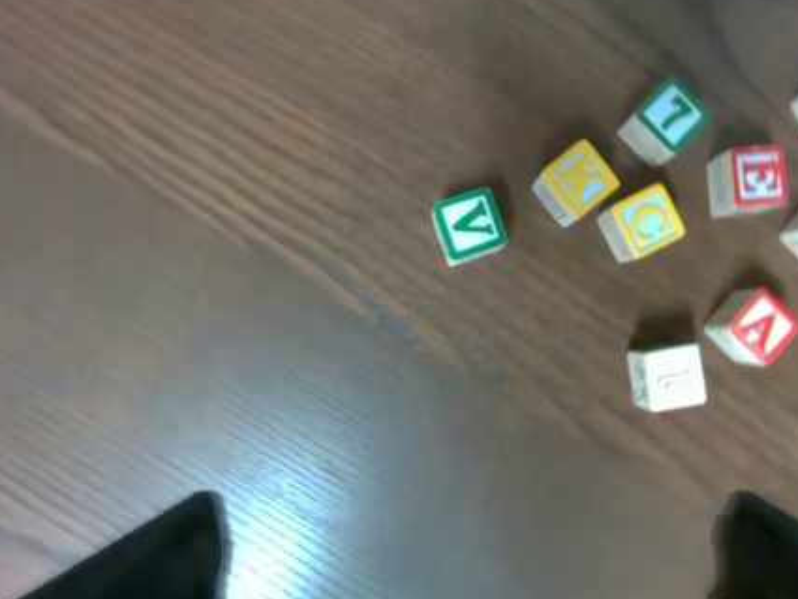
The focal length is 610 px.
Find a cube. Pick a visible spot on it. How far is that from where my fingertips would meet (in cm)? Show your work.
Where the fingertips would meet: pixel (462, 528), depth ≈ 9.5 cm
Cube: pixel (750, 325), depth ≈ 31.2 cm
Ahead = object depth − fingertip depth = 31.2 − 9.5 = 21.7 cm
Right of the fingertips ≈ 14.5 cm
Down from the fingertips ≈ -2.7 cm
Straight-line distance = √(ahead² + right² + down²) = √(21.7² + 14.5² + (-2.7)²) = 26.2 cm
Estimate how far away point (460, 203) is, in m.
0.302
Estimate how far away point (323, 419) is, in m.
0.326
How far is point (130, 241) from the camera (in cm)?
32.1
